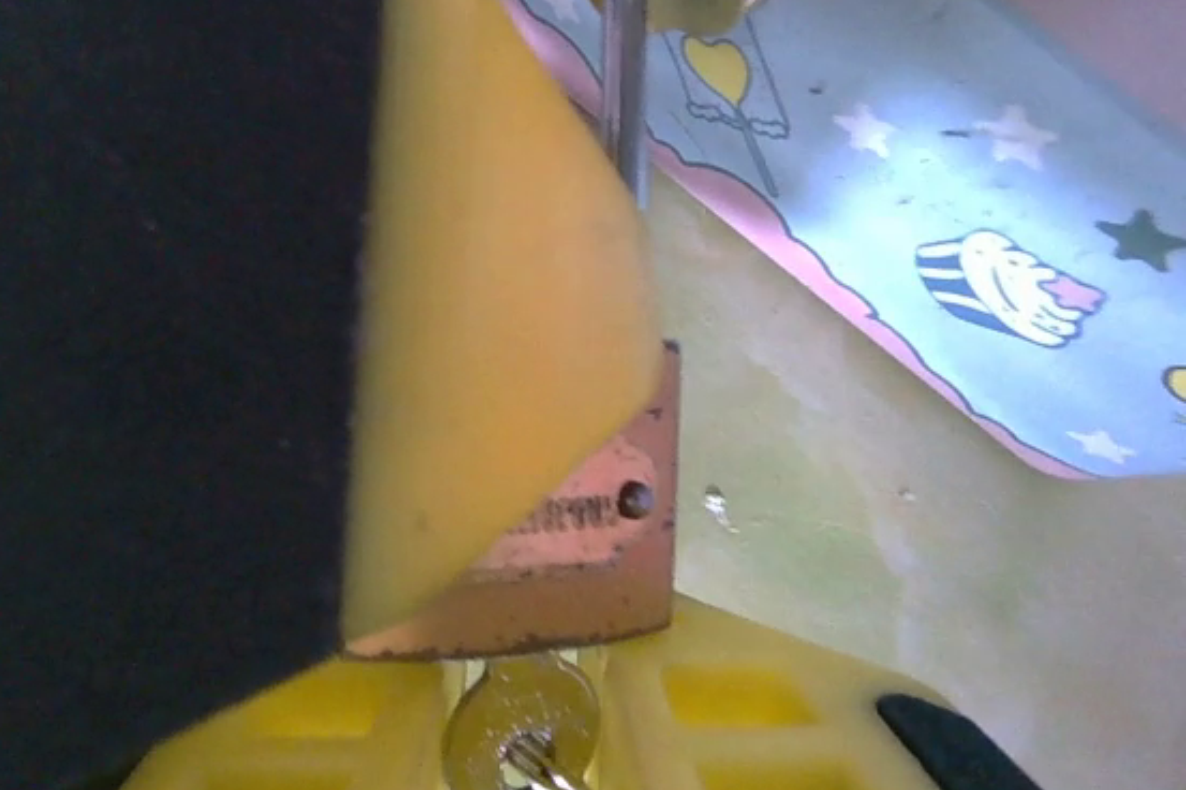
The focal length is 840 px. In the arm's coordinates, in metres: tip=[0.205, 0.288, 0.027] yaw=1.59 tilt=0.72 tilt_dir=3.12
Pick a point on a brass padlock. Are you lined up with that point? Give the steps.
Brass padlock: at (569, 527)
Spot straight below the gripper: (521, 614)
Offset right in the image ≈ 0.003 m
Offset up in the image ≈ 0.009 m
Image right, in the arm's axes = (cos(yaw), sin(yaw)) = (cos(1.59), sin(1.59)) = (-0.019, 1.000)
Image up, in the arm's axes = (-sin(yaw), cos(yaw)) = (-1.000, -0.019)
Move = offset right * image right + offset up * image up = 0.003 * (-0.019, 1.000) + 0.009 * (-1.000, -0.019) = (-0.009, 0.003) m
Goal = tip + move = (0.205, 0.288) + (-0.009, 0.003) = (0.196, 0.291) m
Length of the move = sqrt((-0.009)^2 + 0.003^2) = 0.009 m
Lined up (within 0.02 m)? 0.009 < 0.02, so yes
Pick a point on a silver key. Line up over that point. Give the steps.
Silver key: at (532, 743)
Spot straight below the gripper: (521, 614)
Offset right in the image ≈ 0.000 m
Offset up in the image ≈ -0.009 m
Image right, in the arm's axes = (cos(yaw), sin(yaw)) = (cos(1.59), sin(1.59)) = (-0.019, 1.000)
Image up, in the arm's axes = (-sin(yaw), cos(yaw)) = (-1.000, -0.019)
Move = offset right * image right + offset up * image up = 0.000 * (-0.019, 1.000) + (-0.009) * (-1.000, -0.019) = (0.009, 0.000) m
Goal = tip + move = (0.205, 0.288) + (0.009, 0.000) = (0.214, 0.288) m
Length of the move = sqrt(0.009^2 + 0.000^2) = 0.009 m
Lined up to begin with (within 0.02 m)? 0.009 < 0.02, so yes
